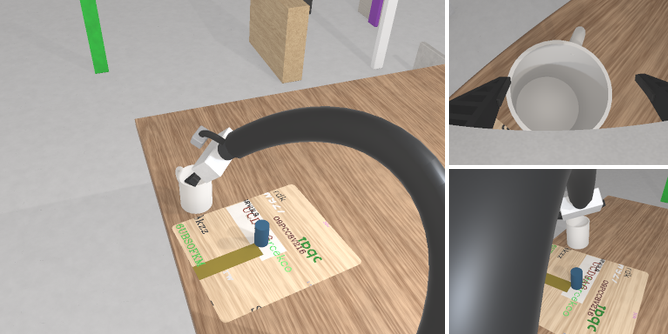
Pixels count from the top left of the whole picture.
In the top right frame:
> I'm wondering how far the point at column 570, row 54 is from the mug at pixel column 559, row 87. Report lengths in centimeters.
roughly 6.7 centimetres
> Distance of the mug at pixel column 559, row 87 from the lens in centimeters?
The mug at pixel column 559, row 87 sits about 21.3 centimetres away.
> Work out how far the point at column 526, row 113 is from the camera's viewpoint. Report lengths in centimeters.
Around 19.9 centimetres.
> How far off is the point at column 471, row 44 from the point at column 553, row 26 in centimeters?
Around 104.8 centimetres.
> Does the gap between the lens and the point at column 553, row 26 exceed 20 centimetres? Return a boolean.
true
